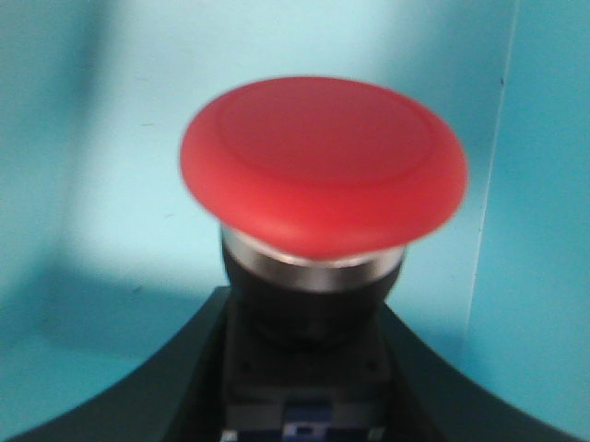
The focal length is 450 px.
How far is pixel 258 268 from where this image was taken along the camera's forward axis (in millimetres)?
78

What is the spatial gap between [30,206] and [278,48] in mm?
147

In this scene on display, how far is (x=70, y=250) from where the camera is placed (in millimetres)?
246

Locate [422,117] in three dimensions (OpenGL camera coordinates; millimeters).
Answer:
(25, 17, -86)

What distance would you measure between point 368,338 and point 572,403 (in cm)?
9.8

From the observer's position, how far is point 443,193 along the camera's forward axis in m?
0.075

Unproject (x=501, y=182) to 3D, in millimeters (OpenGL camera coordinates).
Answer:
(97, 13, -211)

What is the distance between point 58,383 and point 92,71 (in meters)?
0.154

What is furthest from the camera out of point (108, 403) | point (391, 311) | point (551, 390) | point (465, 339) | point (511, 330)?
point (465, 339)

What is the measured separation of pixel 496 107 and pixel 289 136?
0.616 feet

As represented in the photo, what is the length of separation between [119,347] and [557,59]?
0.796 ft

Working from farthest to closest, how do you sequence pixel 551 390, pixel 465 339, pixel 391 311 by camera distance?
1. pixel 465 339
2. pixel 551 390
3. pixel 391 311

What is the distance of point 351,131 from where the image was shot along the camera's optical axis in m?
0.080

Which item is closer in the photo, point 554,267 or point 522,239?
point 554,267

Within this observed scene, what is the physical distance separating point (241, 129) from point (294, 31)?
0.174m

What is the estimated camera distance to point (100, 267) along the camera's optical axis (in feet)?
0.805

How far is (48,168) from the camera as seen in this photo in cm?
23.3

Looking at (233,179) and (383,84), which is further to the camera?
(383,84)

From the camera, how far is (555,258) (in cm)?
16.3

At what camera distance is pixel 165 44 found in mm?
237

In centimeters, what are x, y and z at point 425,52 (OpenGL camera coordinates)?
(6.7, 8.0, -23.1)

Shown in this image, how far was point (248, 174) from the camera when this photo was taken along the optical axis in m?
0.070

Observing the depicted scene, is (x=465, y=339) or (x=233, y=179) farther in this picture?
(x=465, y=339)
